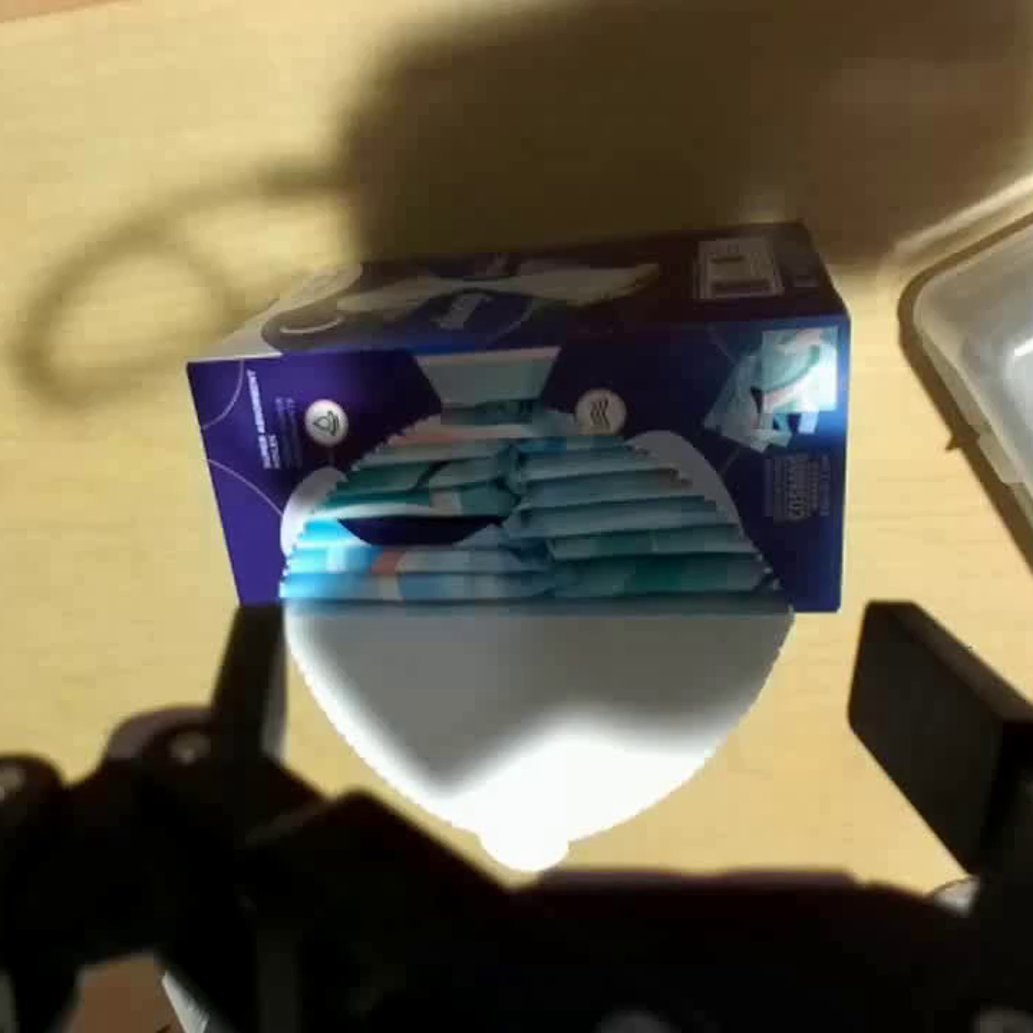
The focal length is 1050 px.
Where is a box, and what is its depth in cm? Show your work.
Location: (515, 428)
Edges: (198, 417), (847, 417)
Size in pixels = 847 - 198 = 649 px
Actual size: about 20.0 cm
Depth = focal length * actual size / size in pixels = 1050 * 20.0 / 649 = 32.4 cm
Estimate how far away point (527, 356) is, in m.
0.31
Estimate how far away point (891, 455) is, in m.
0.43
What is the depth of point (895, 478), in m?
0.44
